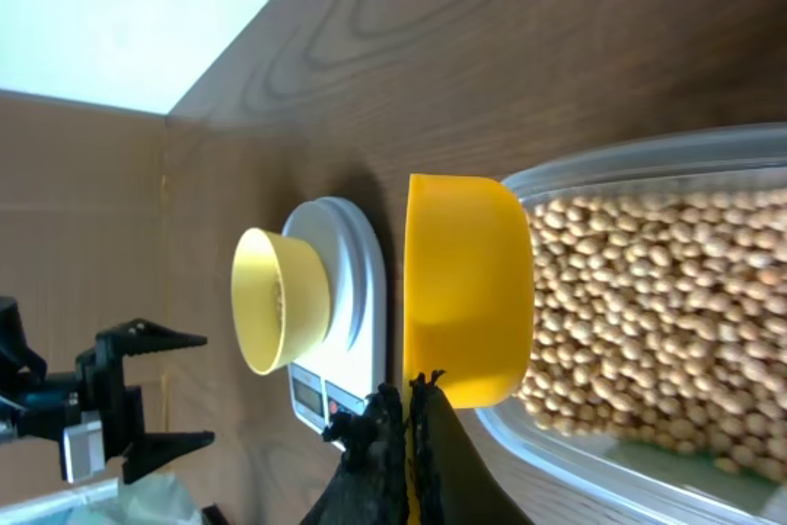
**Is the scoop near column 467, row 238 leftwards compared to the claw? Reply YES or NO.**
NO

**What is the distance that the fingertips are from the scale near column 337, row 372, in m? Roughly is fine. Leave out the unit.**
0.32

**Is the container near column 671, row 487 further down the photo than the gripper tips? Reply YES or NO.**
YES

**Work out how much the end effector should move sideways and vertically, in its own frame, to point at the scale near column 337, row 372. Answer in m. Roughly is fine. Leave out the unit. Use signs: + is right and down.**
-0.05, 0.19

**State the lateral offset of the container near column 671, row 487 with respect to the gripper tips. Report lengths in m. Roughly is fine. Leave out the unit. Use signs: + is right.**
0.09

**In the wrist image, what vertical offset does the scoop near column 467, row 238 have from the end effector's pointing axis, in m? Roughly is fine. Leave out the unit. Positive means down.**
-0.03

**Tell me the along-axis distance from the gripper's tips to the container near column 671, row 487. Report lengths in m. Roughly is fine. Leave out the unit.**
0.03

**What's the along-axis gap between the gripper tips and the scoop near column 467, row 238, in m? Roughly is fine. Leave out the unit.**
0.04

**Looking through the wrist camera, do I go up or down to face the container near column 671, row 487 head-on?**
down

